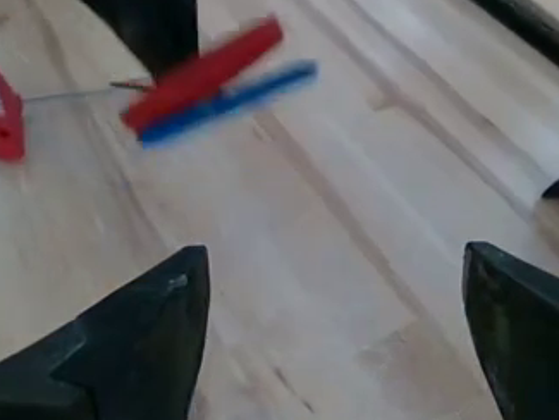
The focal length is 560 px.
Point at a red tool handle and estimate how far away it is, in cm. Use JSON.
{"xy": [193, 83], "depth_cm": 20.6}
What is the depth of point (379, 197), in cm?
34.1
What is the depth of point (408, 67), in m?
0.453
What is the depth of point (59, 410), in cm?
4.9
